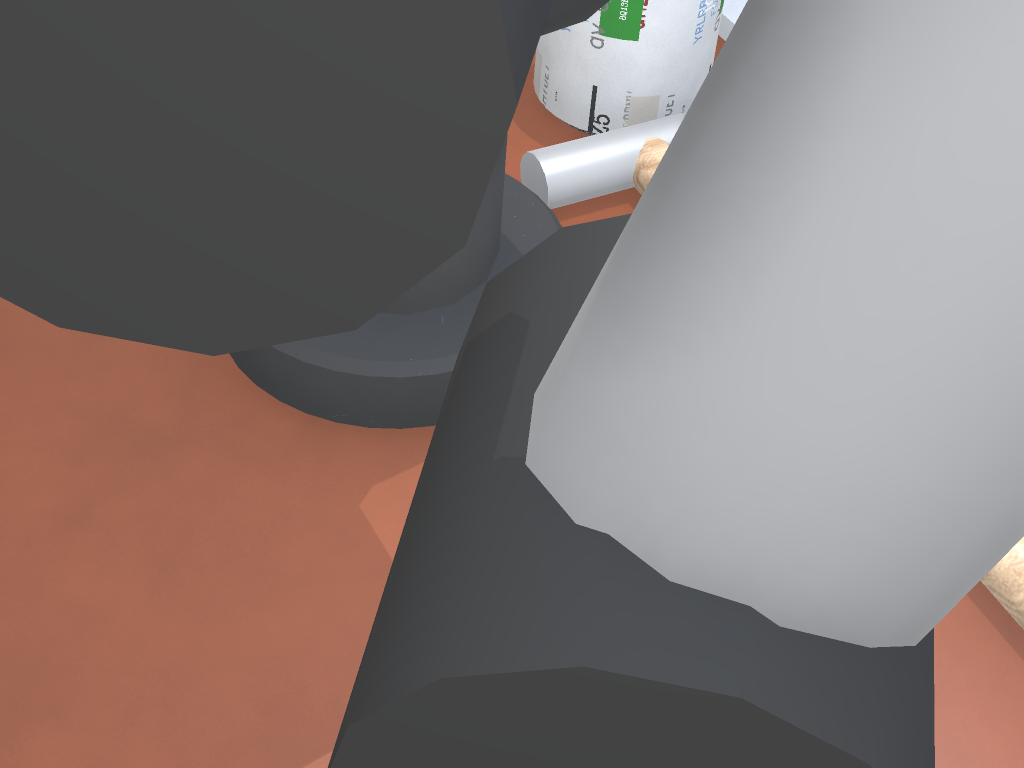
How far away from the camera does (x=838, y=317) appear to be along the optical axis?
0.199 meters

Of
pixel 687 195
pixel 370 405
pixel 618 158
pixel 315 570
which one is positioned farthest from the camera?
pixel 618 158

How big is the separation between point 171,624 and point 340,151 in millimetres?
355

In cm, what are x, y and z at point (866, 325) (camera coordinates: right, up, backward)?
(4.5, 0.7, -19.7)

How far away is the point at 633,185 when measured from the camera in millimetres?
692

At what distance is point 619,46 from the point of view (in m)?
0.688

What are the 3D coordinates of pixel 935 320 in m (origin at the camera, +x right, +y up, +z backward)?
(0.053, 0.008, -0.193)

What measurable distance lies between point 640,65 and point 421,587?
1.555ft

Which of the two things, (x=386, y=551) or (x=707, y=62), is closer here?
(x=386, y=551)

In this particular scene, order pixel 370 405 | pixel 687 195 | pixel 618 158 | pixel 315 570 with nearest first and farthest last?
pixel 687 195
pixel 315 570
pixel 370 405
pixel 618 158

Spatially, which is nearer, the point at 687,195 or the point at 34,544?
the point at 687,195

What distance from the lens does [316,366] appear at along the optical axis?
0.566m

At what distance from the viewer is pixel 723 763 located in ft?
0.777

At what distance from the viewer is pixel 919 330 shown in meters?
0.195

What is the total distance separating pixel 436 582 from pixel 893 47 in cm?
12.0

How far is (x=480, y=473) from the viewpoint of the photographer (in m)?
0.271

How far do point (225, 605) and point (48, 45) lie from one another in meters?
0.356

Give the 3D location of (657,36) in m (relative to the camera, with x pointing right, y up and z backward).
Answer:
(0.064, 0.153, -0.685)

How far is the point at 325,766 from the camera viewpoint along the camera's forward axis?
1.584ft

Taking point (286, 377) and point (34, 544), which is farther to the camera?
point (286, 377)

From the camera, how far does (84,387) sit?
59.3 cm

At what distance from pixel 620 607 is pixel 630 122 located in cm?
50.6

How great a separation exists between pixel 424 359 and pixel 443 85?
38.4 cm
